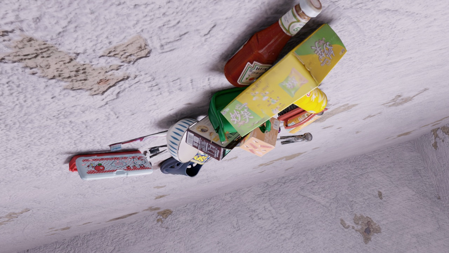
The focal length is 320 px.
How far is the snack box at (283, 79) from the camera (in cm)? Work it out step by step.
Edge pixels: (233, 127), (339, 38)
Real size ~ 26.1 cm
Apparent size = sqrt((339 - 233)**2 + (127 - 38)**2) = 138 px
Depth = focal length * real size / apparent size = 320 * 26.1 / 138 = 60.5 cm
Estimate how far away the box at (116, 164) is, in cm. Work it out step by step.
Edge pixels: (68, 169), (149, 161)
Real size ~ 22.9 cm
Apparent size = sqrt((149 - 68)**2 + (169 - 161)**2) = 81 px
Depth = focal length * real size / apparent size = 320 * 22.9 / 81 = 90.5 cm
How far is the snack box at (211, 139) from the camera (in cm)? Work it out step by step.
Edge pixels: (191, 126), (232, 149)
Real size ~ 11.5 cm
Apparent size = sqrt((232 - 191)**2 + (149 - 126)**2) = 47 px
Depth = focal length * real size / apparent size = 320 * 11.5 / 47 = 78.3 cm
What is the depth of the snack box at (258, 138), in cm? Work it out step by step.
Edge pixels: (240, 147), (280, 121)
Real size ~ 14.3 cm
Apparent size = sqrt((280 - 240)**2 + (147 - 121)**2) = 48 px
Depth = focal length * real size / apparent size = 320 * 14.3 / 48 = 95.3 cm
